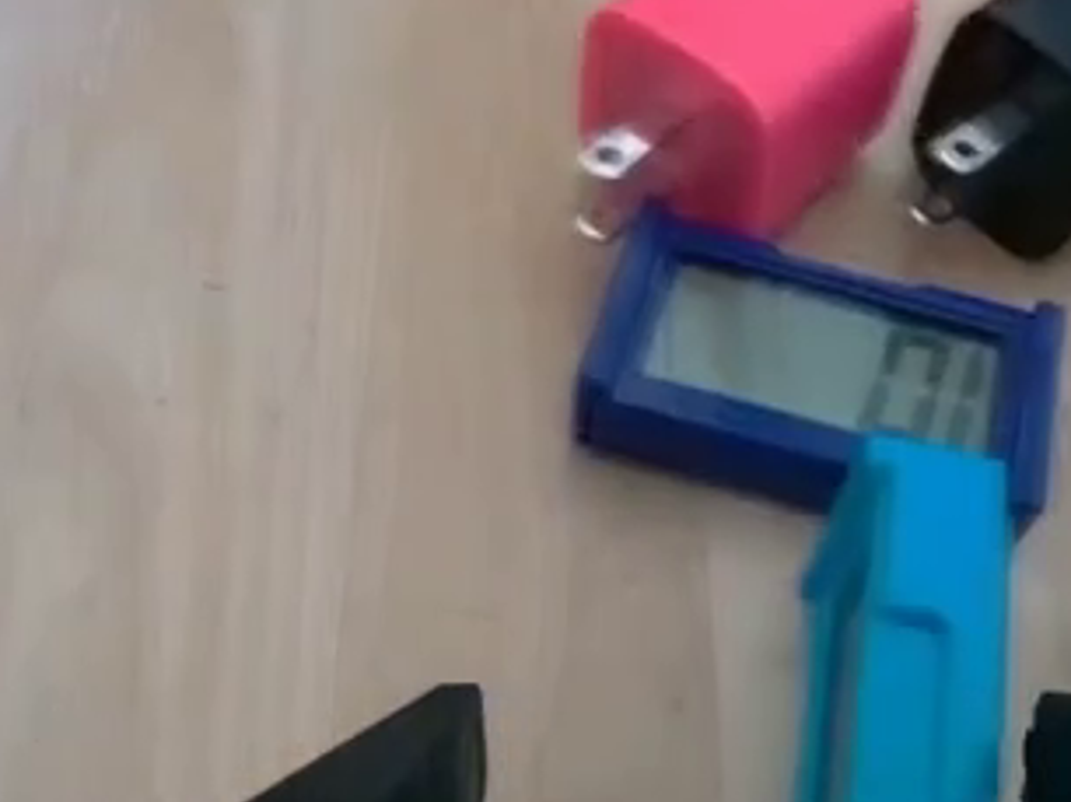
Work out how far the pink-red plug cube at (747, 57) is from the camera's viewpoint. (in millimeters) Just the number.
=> 150
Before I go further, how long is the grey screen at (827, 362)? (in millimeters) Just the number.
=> 46
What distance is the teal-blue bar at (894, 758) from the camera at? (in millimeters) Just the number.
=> 109
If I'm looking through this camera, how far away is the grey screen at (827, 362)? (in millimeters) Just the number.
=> 154
